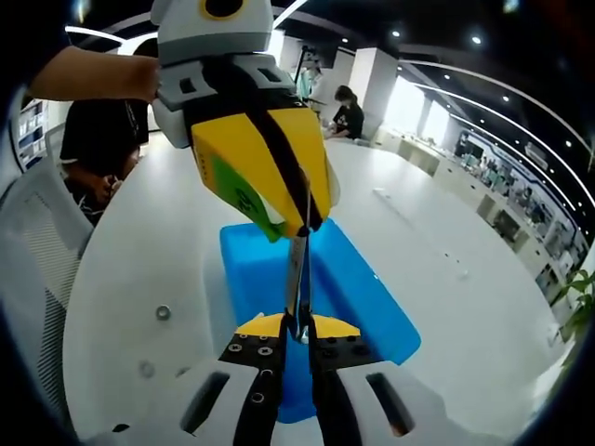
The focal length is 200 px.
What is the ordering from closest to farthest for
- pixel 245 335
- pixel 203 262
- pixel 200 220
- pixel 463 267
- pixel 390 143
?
1. pixel 245 335
2. pixel 203 262
3. pixel 200 220
4. pixel 463 267
5. pixel 390 143

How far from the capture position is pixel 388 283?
0.23 metres

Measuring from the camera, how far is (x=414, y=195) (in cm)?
50.9

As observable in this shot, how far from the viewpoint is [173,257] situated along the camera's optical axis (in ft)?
0.64

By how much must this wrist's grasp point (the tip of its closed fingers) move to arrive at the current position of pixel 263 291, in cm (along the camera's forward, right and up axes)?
(6.5, -4.0, -0.3)

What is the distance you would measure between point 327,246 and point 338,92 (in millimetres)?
2216

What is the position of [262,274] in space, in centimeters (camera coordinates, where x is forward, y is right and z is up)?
(20.6, -3.9, -5.0)

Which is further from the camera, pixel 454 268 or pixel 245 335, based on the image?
pixel 454 268

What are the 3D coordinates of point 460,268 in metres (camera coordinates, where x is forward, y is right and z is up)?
(0.278, 0.312, -0.079)

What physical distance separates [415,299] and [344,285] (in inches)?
4.35

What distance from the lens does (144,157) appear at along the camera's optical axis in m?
0.40

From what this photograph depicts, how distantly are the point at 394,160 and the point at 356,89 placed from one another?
360.8cm

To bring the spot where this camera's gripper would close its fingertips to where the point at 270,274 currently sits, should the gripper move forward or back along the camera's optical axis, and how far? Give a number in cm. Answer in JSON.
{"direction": "forward", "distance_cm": 8.2}

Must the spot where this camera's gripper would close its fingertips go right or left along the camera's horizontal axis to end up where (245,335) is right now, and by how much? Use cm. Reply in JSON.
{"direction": "left", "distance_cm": 2.9}

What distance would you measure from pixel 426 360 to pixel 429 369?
0.040 ft

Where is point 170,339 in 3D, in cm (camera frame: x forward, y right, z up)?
(12.5, -11.2, -9.8)

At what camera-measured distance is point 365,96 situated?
3153mm

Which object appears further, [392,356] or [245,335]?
[392,356]

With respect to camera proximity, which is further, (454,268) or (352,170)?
(352,170)

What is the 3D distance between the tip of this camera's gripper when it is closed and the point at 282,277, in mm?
86

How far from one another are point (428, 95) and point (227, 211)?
5793 millimetres

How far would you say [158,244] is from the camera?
0.20m

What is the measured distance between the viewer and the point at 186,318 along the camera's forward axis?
0.481ft

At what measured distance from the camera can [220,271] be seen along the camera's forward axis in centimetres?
19.8

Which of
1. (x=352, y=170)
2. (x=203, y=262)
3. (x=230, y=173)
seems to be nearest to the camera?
(x=230, y=173)

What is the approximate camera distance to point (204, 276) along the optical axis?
188mm

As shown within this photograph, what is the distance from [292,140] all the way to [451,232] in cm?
50.1
